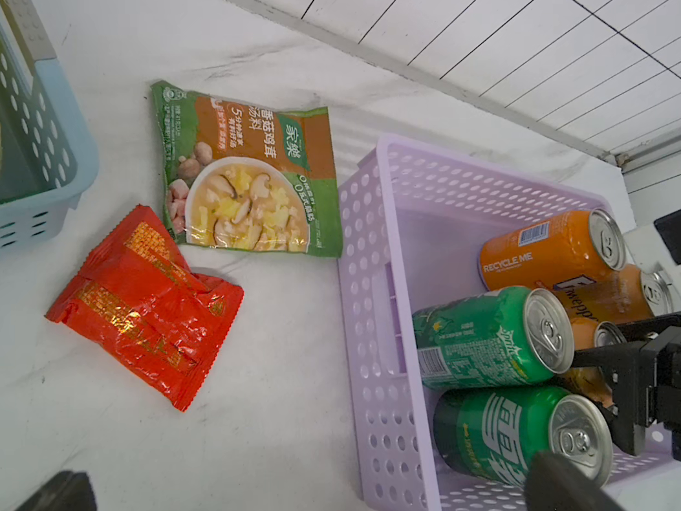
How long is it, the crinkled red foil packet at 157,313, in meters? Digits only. 0.098
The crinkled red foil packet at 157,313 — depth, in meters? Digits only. 0.263
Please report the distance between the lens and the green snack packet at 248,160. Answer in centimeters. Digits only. 33.8
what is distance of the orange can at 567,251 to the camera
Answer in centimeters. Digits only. 37.4
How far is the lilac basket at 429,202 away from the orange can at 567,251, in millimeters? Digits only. 121
